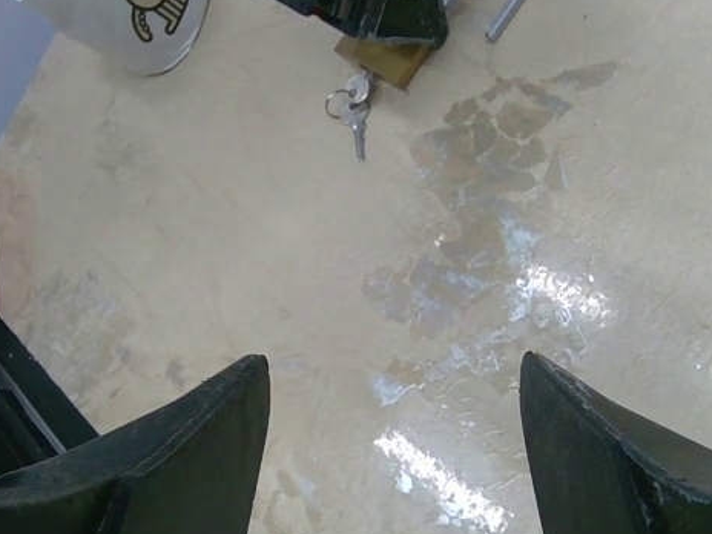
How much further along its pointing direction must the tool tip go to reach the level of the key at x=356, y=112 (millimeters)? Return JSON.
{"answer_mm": 244}
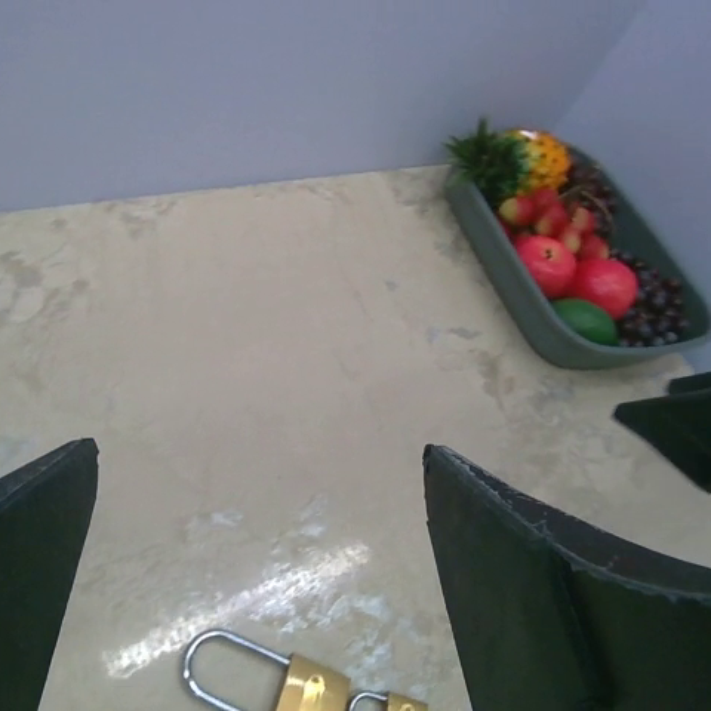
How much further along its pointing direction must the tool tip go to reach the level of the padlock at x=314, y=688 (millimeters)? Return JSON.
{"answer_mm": 13}
